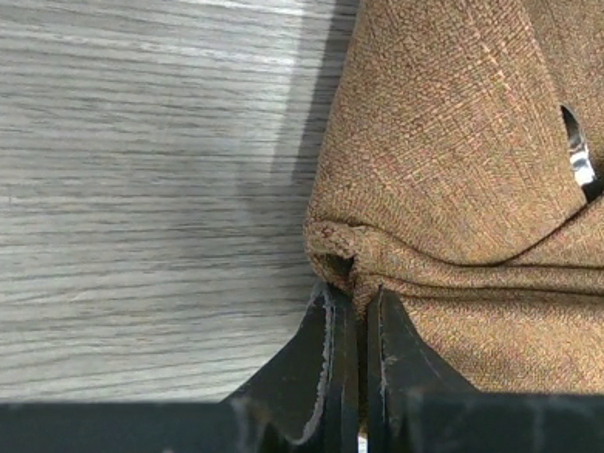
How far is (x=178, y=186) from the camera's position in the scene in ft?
0.461

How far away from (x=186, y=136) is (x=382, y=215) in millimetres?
48

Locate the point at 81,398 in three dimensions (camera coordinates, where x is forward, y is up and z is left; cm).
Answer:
(15.0, -4.1, 5.2)

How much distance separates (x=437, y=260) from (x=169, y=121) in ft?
0.242

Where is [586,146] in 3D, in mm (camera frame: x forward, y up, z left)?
(156, 22, -77)

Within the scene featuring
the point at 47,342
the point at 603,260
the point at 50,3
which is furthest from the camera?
the point at 603,260

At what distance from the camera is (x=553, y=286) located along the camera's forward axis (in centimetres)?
16.6

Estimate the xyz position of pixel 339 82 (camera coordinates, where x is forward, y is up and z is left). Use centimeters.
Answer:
(14.3, 3.4, -0.9)

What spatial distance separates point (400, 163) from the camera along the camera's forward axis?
0.137 metres

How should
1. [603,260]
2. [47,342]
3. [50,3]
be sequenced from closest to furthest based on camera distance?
[50,3] < [47,342] < [603,260]

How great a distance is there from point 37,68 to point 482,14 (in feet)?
0.304

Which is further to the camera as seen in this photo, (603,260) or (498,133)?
(603,260)

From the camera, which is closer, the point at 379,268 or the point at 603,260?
the point at 379,268

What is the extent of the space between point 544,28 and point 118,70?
105 mm

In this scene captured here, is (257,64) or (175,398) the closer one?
(257,64)

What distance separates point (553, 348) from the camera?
0.165m

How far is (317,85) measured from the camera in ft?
0.466

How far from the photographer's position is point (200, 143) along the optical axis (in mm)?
139

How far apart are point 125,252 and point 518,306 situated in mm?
101

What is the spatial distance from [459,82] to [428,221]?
0.112 feet

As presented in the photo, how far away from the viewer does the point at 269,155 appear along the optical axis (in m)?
0.144

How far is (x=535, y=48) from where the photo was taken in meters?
0.134

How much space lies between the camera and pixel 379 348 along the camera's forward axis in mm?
102
